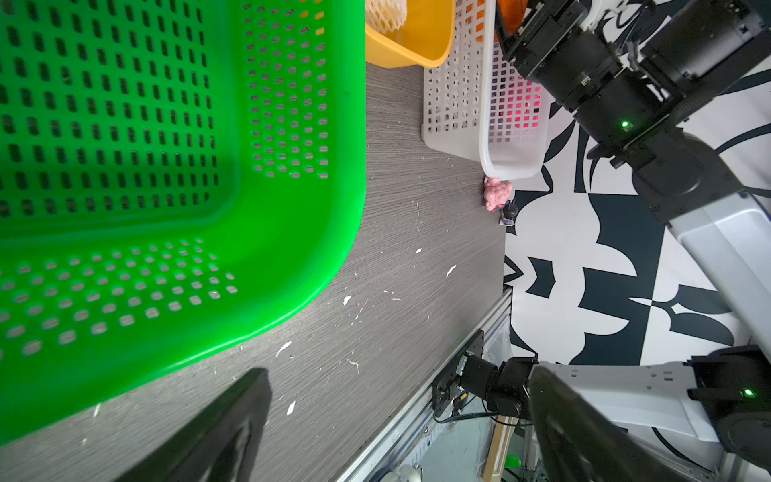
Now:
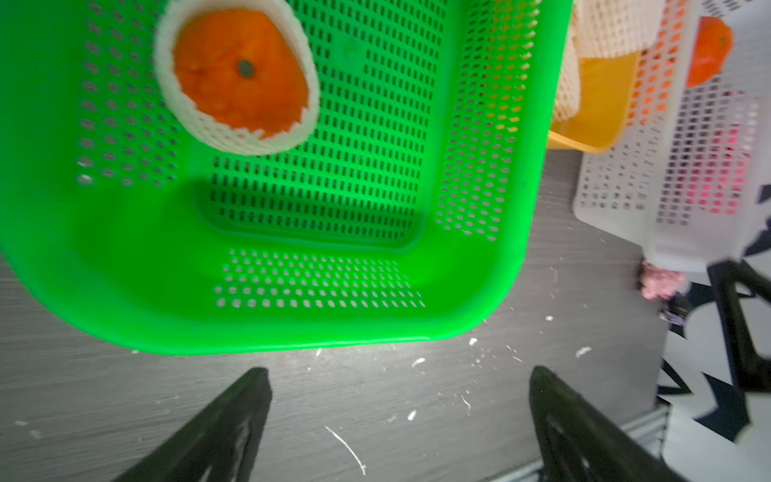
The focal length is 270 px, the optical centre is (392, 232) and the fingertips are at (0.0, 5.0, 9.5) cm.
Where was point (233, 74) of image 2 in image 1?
out of view
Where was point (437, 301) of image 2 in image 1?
[262, 277]
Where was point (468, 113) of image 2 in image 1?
[260, 1]
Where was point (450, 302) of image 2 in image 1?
[282, 272]
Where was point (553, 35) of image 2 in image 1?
out of view
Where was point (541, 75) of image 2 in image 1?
out of view
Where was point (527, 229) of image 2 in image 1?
[364, 155]
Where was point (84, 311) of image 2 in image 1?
out of view
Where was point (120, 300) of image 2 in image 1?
out of view
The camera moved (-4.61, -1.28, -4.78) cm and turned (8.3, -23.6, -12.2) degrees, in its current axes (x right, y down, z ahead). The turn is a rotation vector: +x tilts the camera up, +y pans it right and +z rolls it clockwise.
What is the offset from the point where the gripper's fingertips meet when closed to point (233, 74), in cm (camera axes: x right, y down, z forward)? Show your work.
Match in image 1: out of view, so can't triangulate
Depth by eye ≈ 12.9 cm
Right of the camera ≈ -7.6 cm
Down from the camera ≈ -7.1 cm
From the fingertips = (right, down, depth) − fingertips = (-7.6, -7.1, 12.9) − (0.0, 5.0, 9.5) = (-7.6, -12.1, 3.4) cm
Between the fingers? no
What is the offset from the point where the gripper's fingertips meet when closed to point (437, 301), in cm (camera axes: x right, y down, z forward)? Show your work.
Match in image 1: (262, 277)
Lens distortion: small
With the camera's turn undone = (262, 277) rotated by (-8.3, 23.6, 12.2) degrees = (370, 296)
Parallax in x = 370 − 437 = -67 px
Pixels from centre = 370 − 392 = -22 px
Depth = (focal length × move right − pixels from centre × move ahead) ÷ parallax = (270 × (-4.61) − (-22) × (-4.78)) ÷ (-67) = (-1244.7 − 105.16) ÷ (-67) = -1349.86 ÷ (-67) = 20.1 cm
Right of the camera ≈ 3.3 cm
Down from the camera ≈ 4.8 cm
From the fingertips = (right, down, depth) − fingertips = (3.3, 4.8, 20.1) − (0.0, 5.0, 9.5) = (3.3, -0.2, 10.6) cm
Between the fingers? no
